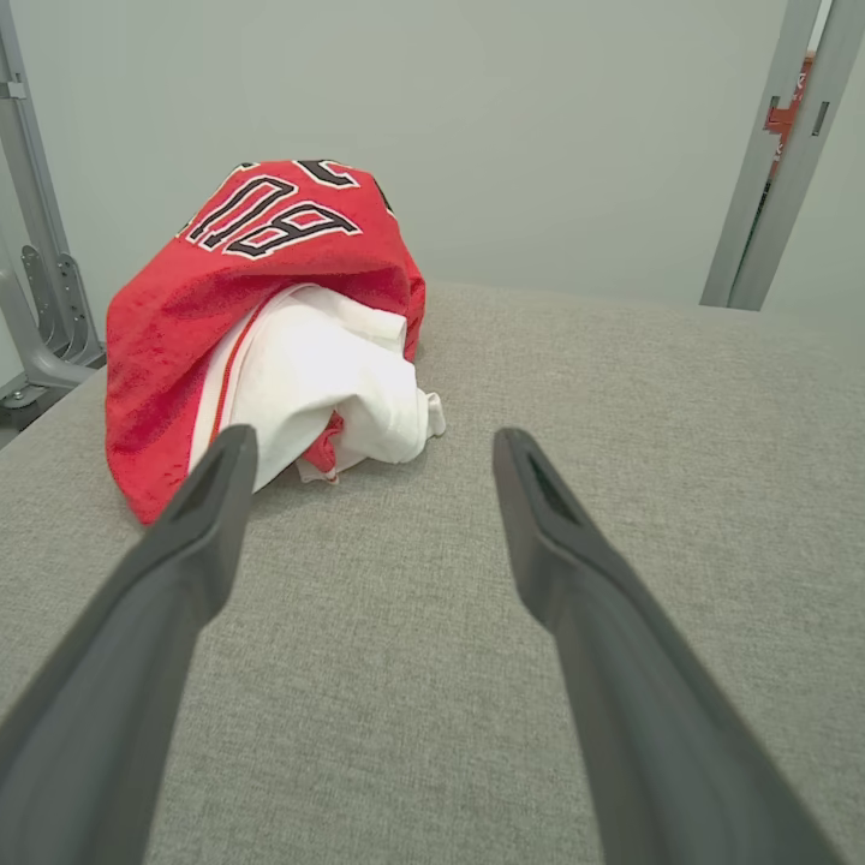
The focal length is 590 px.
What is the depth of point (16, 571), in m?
0.25
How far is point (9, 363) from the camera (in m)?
0.89
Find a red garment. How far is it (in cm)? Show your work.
Location: (294, 224)
Edge pixels: (107, 399), (394, 221)
Size in the image = √((394 − 107)² + (399 − 221)²) = 338 px
Actual size ≈ 17.8 cm
Distance from the camera = focal length × actual size / size in the image = 590 × 17.8 / 338 = 31.1 cm
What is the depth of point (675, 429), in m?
0.31
